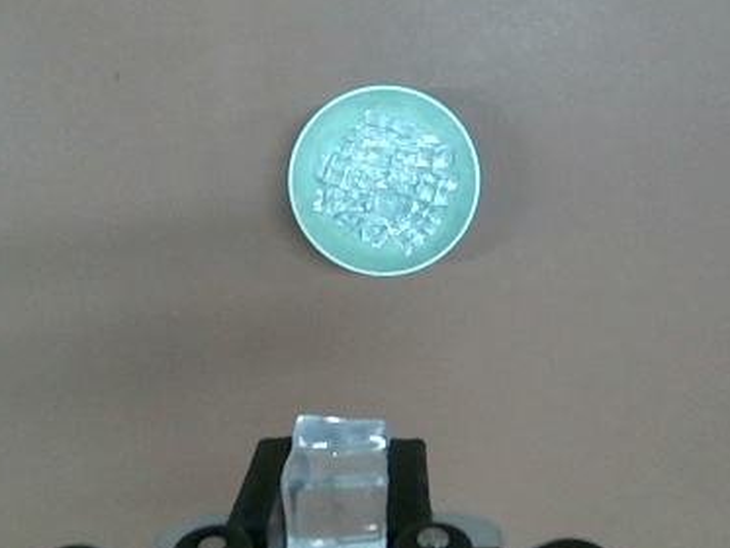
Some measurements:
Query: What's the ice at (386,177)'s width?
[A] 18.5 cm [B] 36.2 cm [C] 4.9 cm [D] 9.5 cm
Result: D
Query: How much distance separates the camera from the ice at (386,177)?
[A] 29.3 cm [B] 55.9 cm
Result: B
